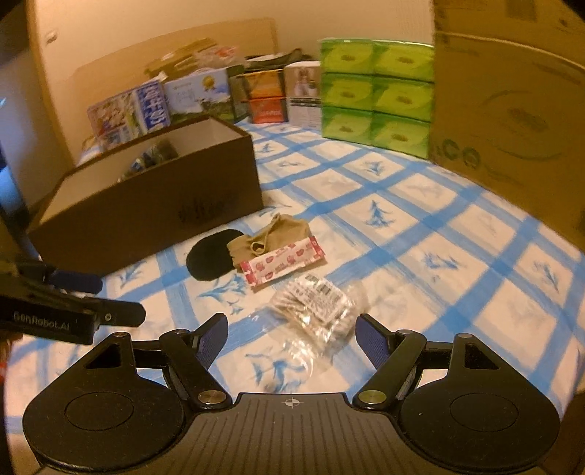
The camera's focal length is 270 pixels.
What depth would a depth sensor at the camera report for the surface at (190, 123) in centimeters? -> It's 48.8 centimetres away.
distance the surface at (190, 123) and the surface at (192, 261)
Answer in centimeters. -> Somewhere around 33.0 centimetres.
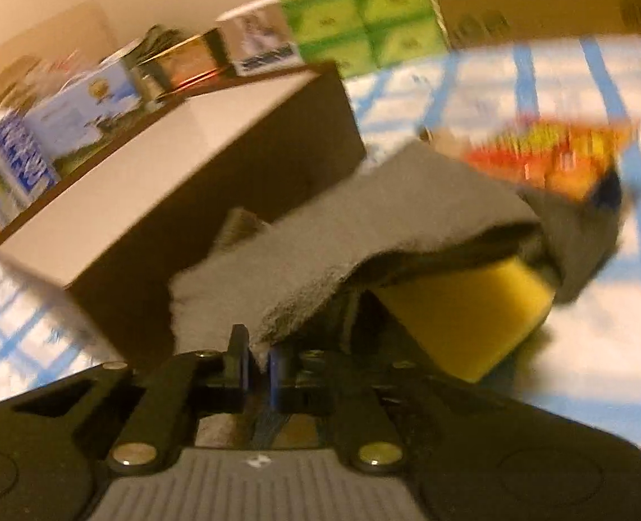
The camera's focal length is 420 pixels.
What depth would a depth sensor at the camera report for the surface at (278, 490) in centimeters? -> It's 5.3 centimetres away.
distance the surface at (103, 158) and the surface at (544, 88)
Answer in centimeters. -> Somewhere around 55.6 centimetres.
